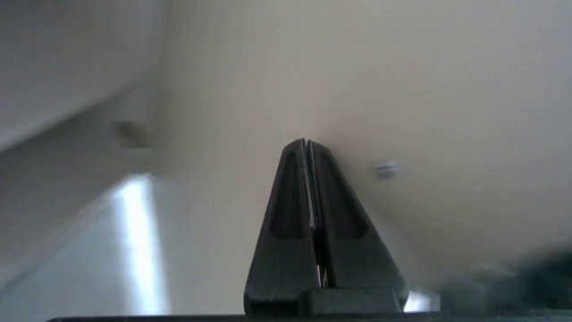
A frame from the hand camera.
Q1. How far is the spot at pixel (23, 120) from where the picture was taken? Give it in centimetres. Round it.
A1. Approximately 27 cm

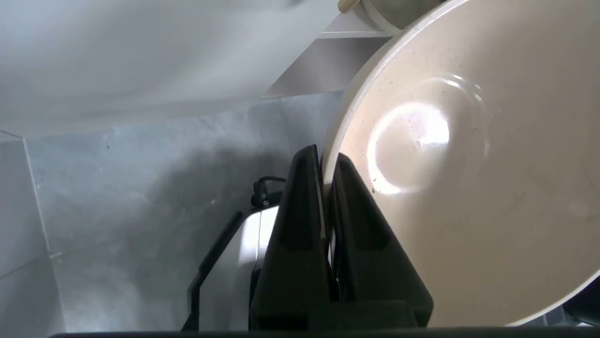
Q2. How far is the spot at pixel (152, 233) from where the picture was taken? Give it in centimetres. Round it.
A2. Approximately 68 cm

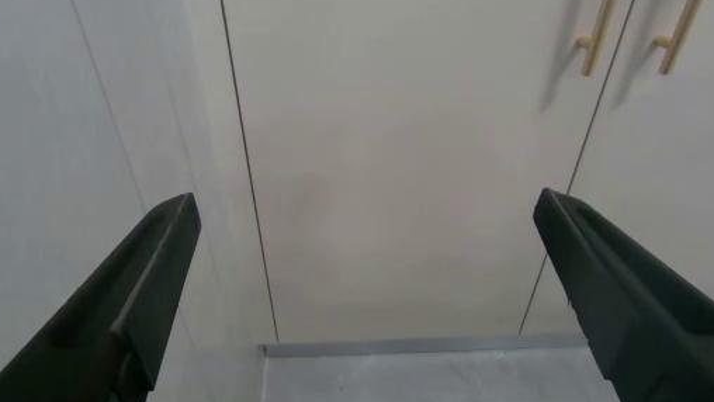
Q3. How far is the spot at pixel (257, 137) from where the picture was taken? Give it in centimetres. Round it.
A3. Approximately 49 cm

